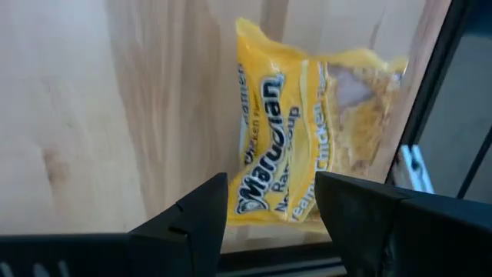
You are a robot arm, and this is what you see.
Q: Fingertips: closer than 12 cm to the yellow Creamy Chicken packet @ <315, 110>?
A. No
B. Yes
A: B
